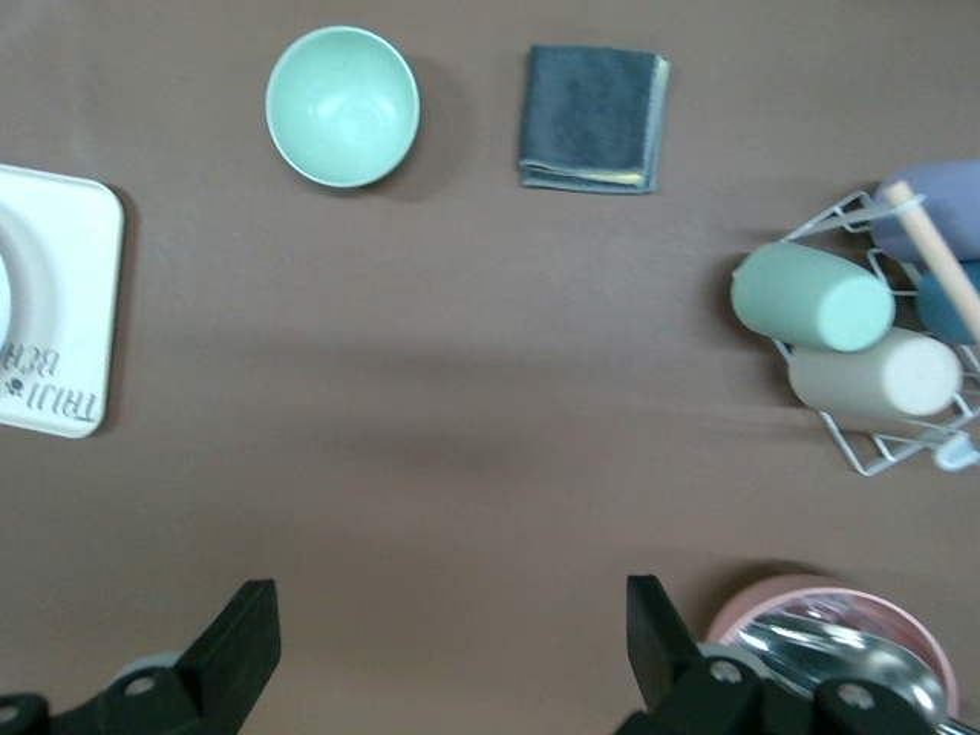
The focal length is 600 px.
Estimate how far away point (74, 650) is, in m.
0.656
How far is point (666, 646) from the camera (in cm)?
11.5
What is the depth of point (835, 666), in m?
0.506
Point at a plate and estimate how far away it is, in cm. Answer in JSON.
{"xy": [58, 221], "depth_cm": 60.0}
